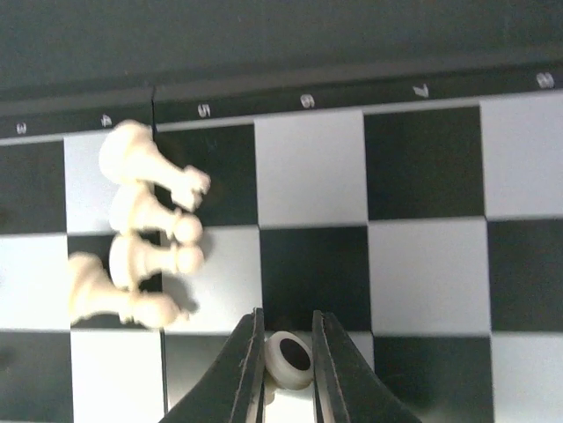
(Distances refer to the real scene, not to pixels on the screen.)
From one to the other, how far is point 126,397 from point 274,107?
10.1 cm

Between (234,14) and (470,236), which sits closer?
(470,236)

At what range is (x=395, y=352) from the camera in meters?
0.10

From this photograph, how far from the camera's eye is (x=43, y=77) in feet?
0.43

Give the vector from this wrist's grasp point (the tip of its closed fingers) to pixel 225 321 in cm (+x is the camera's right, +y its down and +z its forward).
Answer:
(-1.9, -0.1, 0.8)

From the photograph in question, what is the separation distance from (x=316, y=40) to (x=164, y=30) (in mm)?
55

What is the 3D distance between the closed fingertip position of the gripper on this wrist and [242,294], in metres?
0.02

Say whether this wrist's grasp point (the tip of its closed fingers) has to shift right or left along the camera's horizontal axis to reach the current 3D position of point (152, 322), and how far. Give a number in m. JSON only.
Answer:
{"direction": "left", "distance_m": 0.039}

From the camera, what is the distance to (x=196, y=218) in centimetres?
10.5

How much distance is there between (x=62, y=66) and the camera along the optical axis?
12.9 cm

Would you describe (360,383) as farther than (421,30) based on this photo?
No

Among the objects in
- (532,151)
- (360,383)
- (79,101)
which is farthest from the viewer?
(79,101)

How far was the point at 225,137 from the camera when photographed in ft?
0.34

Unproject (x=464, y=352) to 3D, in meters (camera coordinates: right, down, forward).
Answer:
(0.051, 0.038, 0.093)

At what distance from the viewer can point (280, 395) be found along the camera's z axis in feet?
0.33

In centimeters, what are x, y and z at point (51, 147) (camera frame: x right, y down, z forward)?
(-7.5, -2.1, 11.3)

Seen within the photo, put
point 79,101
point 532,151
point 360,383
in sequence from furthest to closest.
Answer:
point 79,101 → point 532,151 → point 360,383

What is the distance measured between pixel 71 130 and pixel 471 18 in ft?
0.44

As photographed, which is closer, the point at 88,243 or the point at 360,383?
the point at 360,383

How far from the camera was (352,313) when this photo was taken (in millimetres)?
98

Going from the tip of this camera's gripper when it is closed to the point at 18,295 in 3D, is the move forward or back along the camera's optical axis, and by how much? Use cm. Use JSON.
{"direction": "forward", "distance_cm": 1.9}

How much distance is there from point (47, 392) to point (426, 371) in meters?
0.12

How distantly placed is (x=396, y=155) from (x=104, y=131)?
9.1 centimetres

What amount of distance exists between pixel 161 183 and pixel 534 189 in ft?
0.34

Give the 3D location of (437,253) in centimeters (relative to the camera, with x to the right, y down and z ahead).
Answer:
(4.4, 1.1, 9.5)

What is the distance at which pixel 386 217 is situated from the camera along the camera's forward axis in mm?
97

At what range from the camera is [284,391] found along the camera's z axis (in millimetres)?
101
